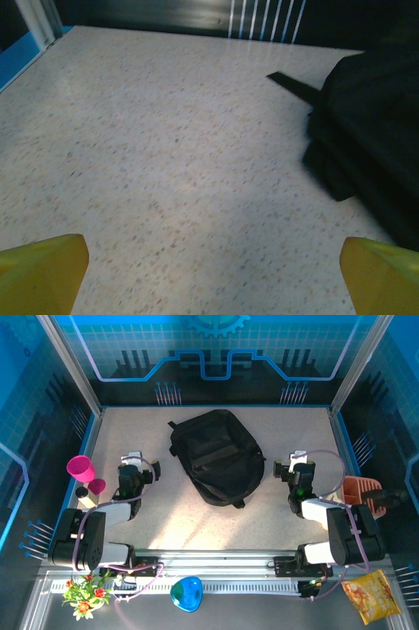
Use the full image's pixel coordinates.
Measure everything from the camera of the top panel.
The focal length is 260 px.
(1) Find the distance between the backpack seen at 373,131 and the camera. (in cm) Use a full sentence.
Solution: Along the camera's viewing axis, the backpack seen at 373,131 is 20.0 cm out.
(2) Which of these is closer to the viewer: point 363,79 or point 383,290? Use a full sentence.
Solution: Weighing point 363,79 against point 383,290 for camera distance, the nearer is point 383,290.
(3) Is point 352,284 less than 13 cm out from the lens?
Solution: Yes
